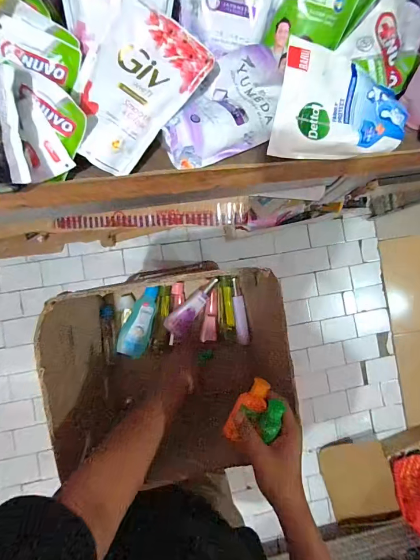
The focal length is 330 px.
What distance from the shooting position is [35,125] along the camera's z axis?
39.5cm

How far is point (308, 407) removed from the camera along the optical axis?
1.277 m

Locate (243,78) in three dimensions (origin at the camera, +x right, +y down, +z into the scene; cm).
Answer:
(4.8, -28.5, 44.9)

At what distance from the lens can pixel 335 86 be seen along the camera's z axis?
418 mm

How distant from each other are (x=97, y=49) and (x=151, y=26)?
2.88 inches

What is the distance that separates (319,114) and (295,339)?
100.4cm

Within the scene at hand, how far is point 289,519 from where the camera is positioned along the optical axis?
1.324 ft

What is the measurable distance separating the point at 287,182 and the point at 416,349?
1722 millimetres

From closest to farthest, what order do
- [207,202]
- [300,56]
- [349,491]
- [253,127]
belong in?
[300,56], [253,127], [207,202], [349,491]

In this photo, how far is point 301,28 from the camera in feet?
1.393

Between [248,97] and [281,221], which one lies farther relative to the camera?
[281,221]

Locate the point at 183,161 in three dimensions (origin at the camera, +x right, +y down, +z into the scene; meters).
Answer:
(-0.036, -0.166, 0.450)

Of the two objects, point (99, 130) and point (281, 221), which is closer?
point (99, 130)

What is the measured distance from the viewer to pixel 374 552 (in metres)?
1.135

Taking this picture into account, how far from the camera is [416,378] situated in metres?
1.788

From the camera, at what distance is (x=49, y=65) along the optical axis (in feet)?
1.318

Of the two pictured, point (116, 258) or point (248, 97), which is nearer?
point (248, 97)

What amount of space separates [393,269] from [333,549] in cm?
145.5

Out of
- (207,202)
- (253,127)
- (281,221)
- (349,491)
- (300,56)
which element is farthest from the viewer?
(349,491)

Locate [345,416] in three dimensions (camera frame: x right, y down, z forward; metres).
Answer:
(0.529, 0.531, 1.268)

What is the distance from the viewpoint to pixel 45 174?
420 millimetres

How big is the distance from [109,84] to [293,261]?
100.5cm

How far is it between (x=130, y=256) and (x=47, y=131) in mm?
856
